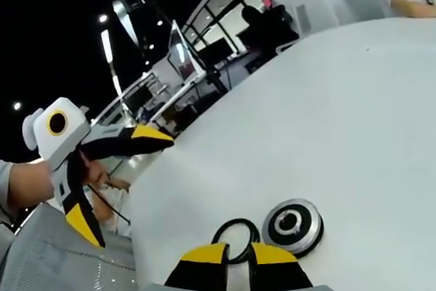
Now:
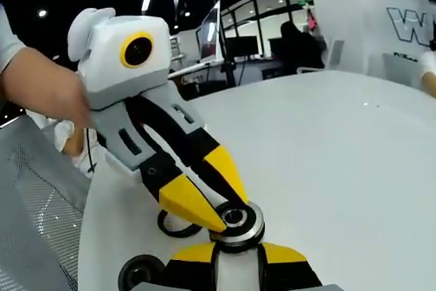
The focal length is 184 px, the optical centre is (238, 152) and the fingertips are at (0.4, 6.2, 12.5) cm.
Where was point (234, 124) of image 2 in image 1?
[235, 131]
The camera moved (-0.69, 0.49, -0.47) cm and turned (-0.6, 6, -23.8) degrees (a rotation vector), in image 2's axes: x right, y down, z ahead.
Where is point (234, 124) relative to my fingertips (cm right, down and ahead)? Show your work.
Same point in image 1: (235, 131)
Lens distortion: small
Corrected for the turn = (235, 131) rotated by (0.6, -6, 23.8) degrees = (225, 126)
Parallax in x = 225 - 234 = -9 px, too small to triangulate
Depth by eye ~ 34.3 cm
Right of the camera ~ -0.8 cm
Down from the camera ~ -5.4 cm
From the fingertips = (right, down, depth) - fingertips = (-0.8, -5.4, 34.3) - (0.4, 6.2, 12.5) = (-1.2, -11.6, 21.8) cm
Between the fingers? no
